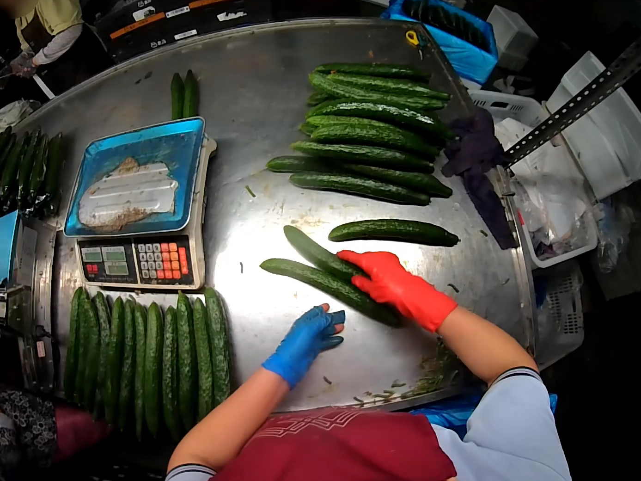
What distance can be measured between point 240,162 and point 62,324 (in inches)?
24.49

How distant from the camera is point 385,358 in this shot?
0.48 meters

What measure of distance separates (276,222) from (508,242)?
0.51 meters

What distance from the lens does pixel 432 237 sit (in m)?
0.51

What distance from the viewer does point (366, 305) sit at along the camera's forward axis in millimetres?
472

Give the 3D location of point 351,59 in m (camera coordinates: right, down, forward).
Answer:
(0.096, -0.510, 0.682)

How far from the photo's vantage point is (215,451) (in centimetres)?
27.7

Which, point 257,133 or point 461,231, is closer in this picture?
point 461,231

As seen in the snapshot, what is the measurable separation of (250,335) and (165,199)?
0.29 meters

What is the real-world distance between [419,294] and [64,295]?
0.80m

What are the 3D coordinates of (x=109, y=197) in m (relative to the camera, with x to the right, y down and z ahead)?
(-0.416, -0.089, 0.446)

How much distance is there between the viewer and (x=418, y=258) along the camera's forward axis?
1.729ft

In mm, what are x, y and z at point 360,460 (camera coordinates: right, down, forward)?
(40, 198, 199)

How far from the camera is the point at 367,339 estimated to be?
490 millimetres

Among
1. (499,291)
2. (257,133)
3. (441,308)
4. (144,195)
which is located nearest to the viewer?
(441,308)

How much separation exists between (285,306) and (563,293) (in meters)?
1.33

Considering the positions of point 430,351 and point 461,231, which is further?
point 461,231

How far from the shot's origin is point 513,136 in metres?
0.74

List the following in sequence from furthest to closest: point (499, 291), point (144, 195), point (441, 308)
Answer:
point (499, 291), point (144, 195), point (441, 308)

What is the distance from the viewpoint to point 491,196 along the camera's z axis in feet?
1.82

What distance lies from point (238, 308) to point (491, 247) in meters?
0.54

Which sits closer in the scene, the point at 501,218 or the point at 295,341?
the point at 295,341

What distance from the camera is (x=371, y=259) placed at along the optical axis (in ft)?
1.47
